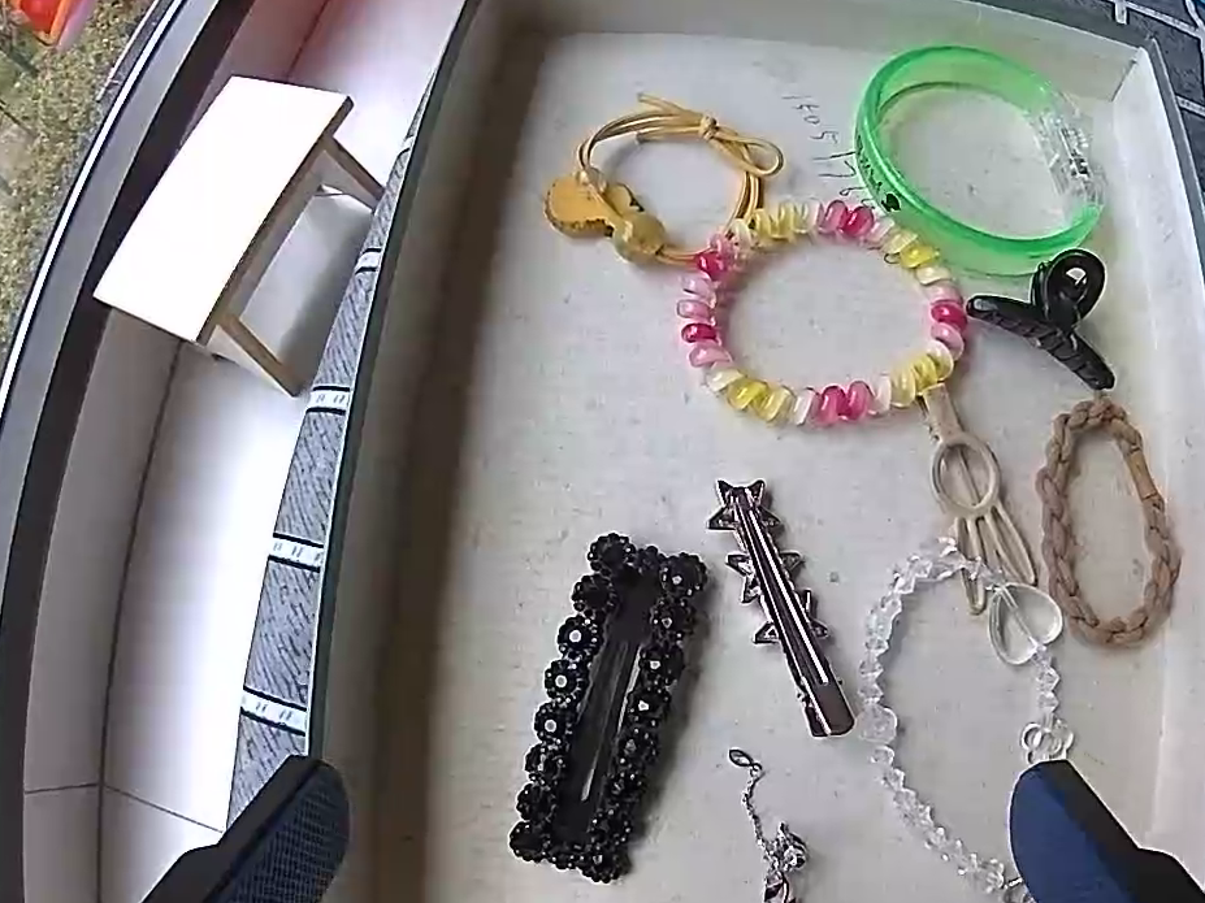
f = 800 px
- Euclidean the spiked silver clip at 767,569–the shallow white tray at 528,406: 3 in
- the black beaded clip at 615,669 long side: 3 in
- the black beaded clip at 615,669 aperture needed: 1 in
